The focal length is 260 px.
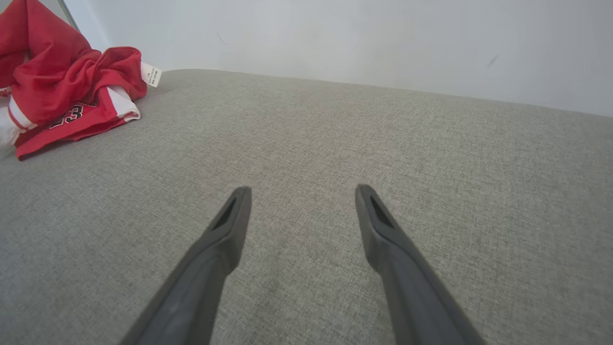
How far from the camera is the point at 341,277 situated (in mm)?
115

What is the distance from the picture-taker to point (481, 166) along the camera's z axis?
15.3cm

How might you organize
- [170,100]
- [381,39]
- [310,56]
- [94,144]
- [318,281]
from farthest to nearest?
1. [310,56]
2. [381,39]
3. [170,100]
4. [94,144]
5. [318,281]

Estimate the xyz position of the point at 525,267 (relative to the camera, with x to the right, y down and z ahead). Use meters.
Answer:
(0.092, 0.040, 0.103)

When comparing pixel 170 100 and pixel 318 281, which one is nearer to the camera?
pixel 318 281

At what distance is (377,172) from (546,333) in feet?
0.348

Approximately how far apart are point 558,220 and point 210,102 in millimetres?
308

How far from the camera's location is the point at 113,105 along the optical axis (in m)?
0.313

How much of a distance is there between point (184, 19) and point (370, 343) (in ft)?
2.516

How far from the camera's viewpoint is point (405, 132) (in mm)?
194

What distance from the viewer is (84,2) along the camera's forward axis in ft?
2.610

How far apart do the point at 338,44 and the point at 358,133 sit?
0.345 metres

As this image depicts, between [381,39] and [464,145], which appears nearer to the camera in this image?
[464,145]

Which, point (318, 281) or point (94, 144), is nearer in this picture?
point (318, 281)

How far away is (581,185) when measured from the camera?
0.130 meters

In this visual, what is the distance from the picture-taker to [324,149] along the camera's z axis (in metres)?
0.191

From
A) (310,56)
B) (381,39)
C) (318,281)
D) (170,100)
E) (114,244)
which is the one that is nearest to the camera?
(318,281)

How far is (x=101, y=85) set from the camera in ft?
1.058

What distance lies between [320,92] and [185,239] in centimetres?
19.3

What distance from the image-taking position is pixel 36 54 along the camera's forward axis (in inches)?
12.17

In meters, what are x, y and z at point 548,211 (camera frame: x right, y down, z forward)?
(0.119, 0.019, 0.121)

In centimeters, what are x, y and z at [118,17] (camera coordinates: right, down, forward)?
(-54.1, -44.5, 77.1)

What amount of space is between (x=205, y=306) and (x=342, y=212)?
0.292ft
